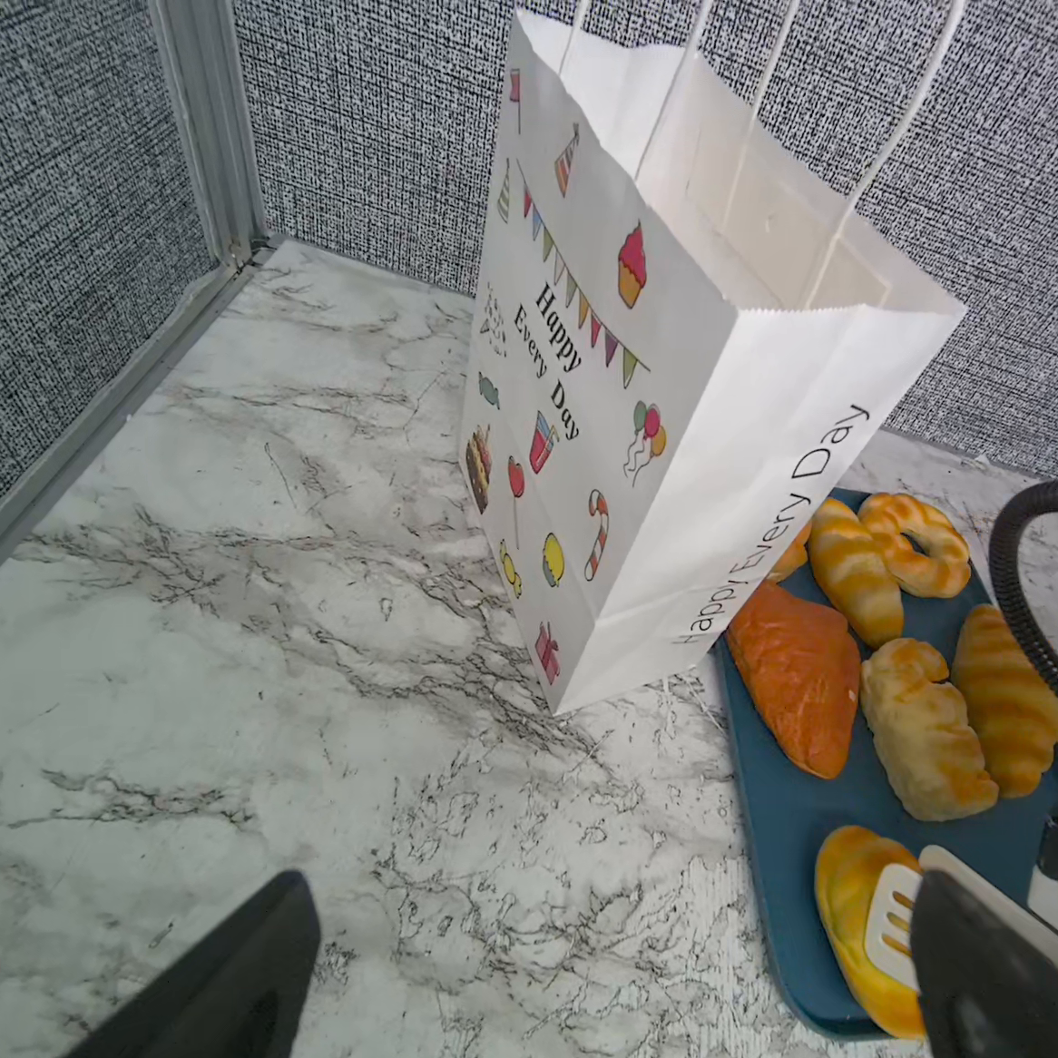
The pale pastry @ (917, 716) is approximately 6.1cm in width.
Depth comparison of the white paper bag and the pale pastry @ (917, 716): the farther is the pale pastry.
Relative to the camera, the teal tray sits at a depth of 38.7cm.
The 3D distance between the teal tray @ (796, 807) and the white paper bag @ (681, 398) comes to 28.2cm.
